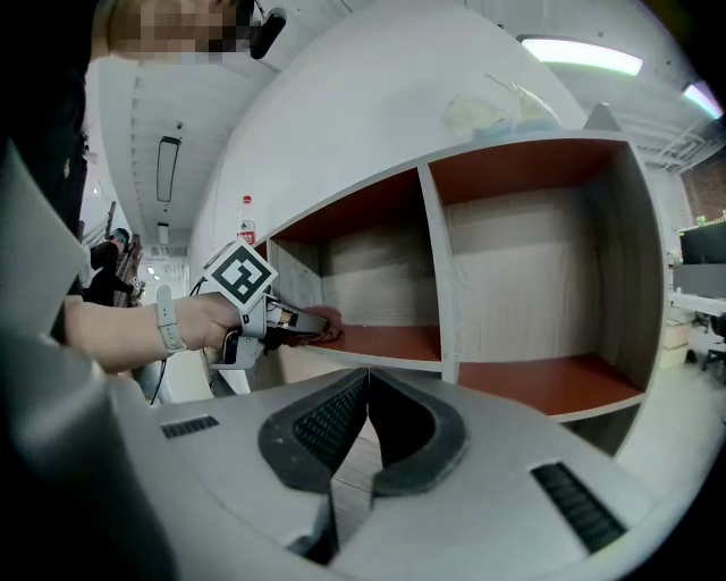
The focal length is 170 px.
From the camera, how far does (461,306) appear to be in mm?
259

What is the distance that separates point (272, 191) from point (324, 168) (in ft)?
0.897

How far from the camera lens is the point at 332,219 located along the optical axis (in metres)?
0.279

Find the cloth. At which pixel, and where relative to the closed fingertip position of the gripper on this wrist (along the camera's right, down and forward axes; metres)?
[332,317], offset (-0.053, 0.002, 0.189)

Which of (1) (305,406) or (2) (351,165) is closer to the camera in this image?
(1) (305,406)

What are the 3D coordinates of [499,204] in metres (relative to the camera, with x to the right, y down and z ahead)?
(0.206, -0.127, 0.214)

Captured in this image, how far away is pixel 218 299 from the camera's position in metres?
0.174

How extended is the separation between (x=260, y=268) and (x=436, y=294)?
26.7 centimetres

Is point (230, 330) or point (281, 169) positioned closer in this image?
point (230, 330)

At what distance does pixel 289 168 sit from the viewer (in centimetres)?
47.5

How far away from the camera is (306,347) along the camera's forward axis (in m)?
0.268

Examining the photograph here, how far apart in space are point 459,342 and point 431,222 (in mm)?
209

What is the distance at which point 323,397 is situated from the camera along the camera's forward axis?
0.225 feet

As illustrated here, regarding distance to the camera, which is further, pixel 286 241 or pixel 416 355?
pixel 286 241

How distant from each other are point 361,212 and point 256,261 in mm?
171

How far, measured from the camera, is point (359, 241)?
1.176ft

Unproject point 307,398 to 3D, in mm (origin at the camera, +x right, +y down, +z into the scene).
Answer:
(-26, 50, 66)

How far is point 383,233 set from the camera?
32.6 centimetres
